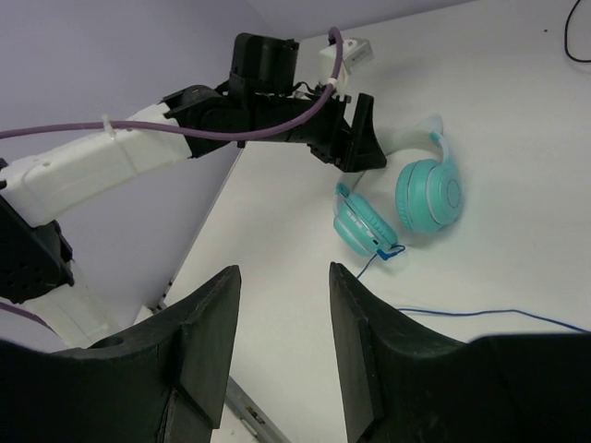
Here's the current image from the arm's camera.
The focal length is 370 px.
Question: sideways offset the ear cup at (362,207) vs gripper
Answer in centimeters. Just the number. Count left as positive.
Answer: -8.4

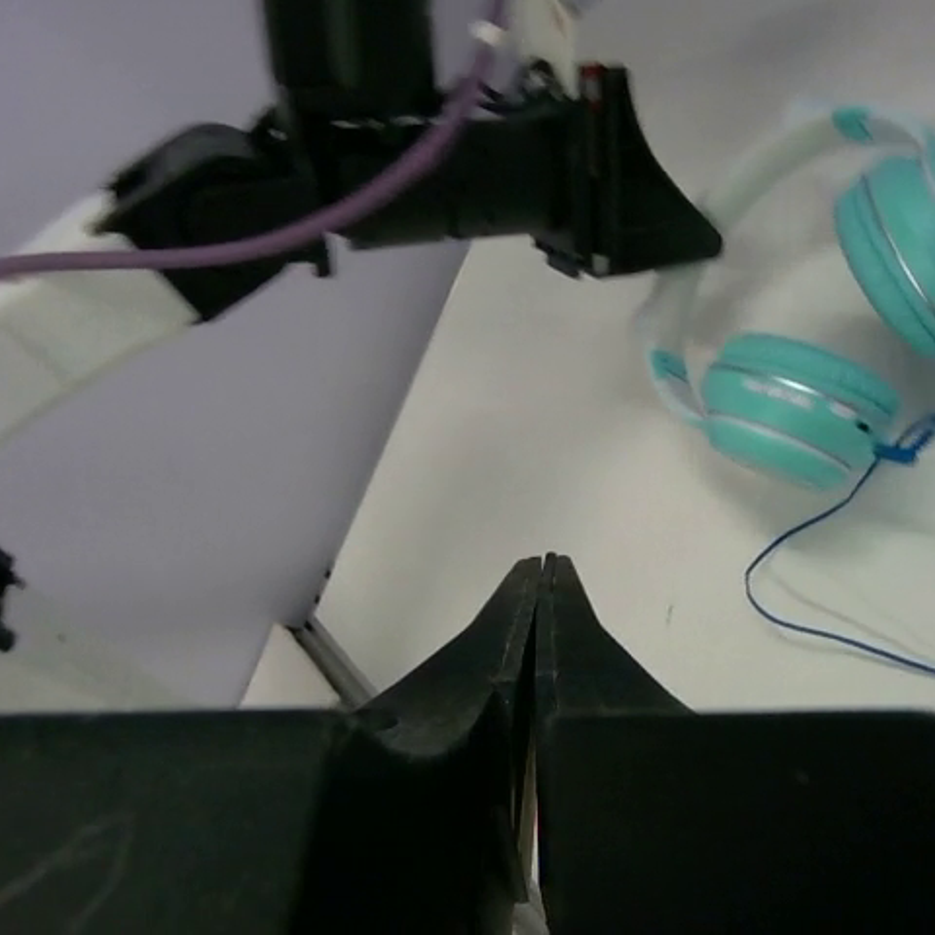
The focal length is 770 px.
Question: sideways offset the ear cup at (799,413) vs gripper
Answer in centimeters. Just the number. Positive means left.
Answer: -10.2

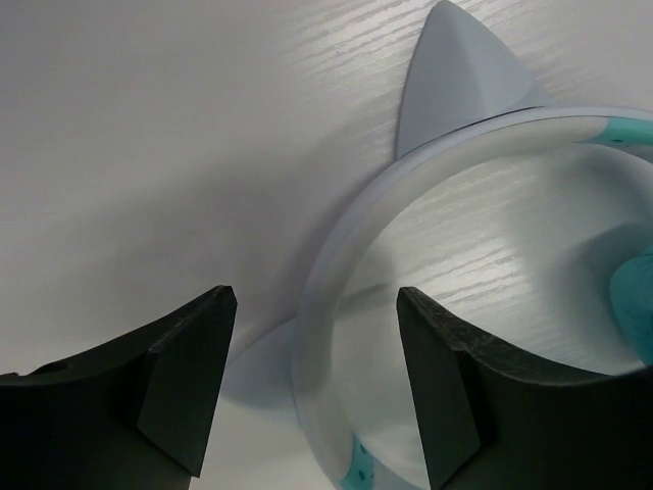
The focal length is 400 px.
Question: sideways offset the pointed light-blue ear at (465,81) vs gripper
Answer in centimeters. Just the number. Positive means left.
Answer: -5.2

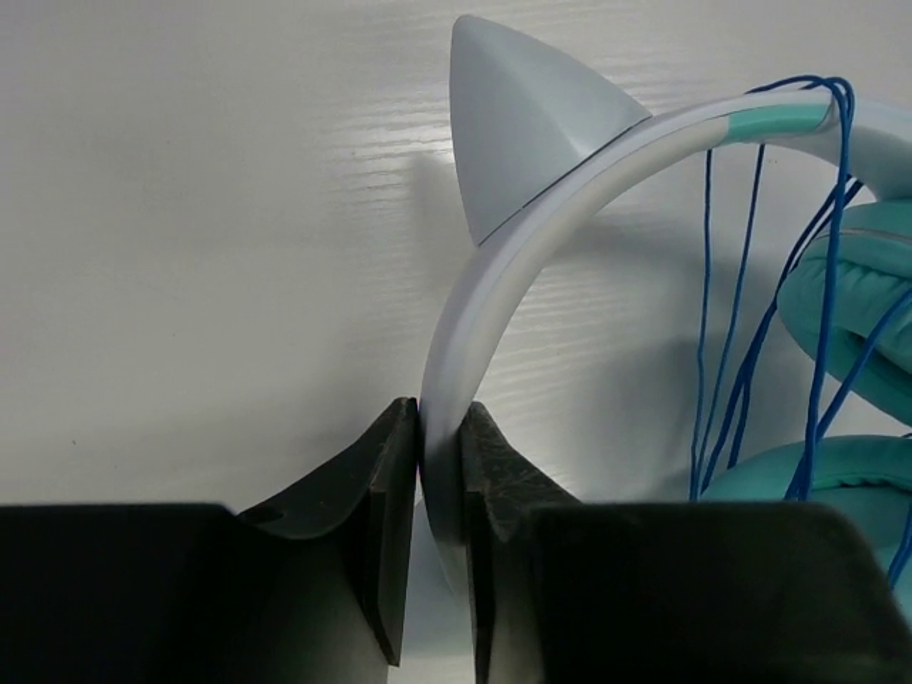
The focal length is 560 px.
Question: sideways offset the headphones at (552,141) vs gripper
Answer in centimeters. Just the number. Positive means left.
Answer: -2.5

